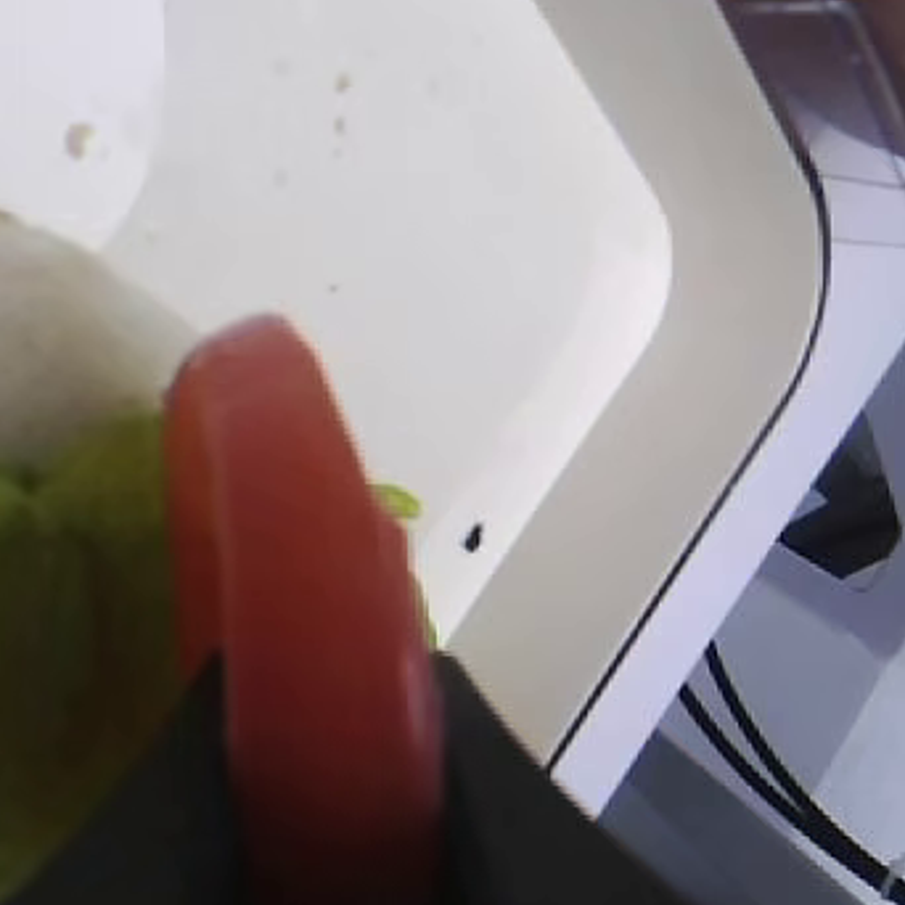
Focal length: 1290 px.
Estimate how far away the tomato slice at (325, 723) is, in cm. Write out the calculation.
Actual size ≈ 1.5 cm
Edges: (228, 741), (436, 703)
Apparent size = sqrt((436 - 228)^2 + (741 - 703)^2) = 211 px
Distance = focal length * actual size / apparent size = 1290 * 1.5 / 211 = 9.2 cm
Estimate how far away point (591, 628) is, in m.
0.211
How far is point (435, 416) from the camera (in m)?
0.203
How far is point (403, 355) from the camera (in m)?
0.195
